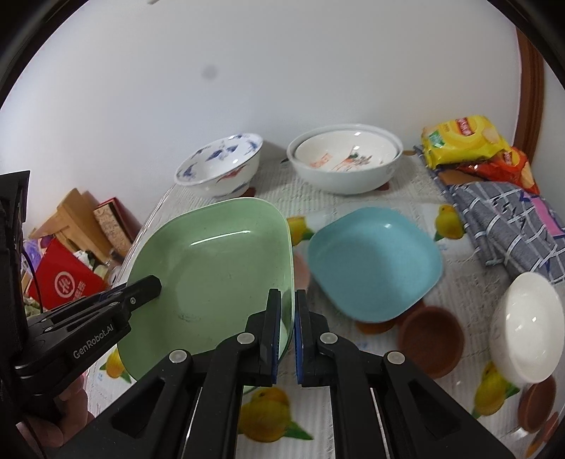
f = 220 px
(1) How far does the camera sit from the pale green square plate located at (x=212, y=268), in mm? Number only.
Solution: 172
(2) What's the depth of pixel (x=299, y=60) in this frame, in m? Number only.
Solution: 0.31
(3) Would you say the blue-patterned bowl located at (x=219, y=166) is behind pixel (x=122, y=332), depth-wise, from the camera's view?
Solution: yep
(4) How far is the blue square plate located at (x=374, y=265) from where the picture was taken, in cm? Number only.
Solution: 24
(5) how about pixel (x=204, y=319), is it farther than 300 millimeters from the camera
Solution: nope
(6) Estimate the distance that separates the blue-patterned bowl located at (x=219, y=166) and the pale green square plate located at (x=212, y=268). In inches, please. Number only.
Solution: 13
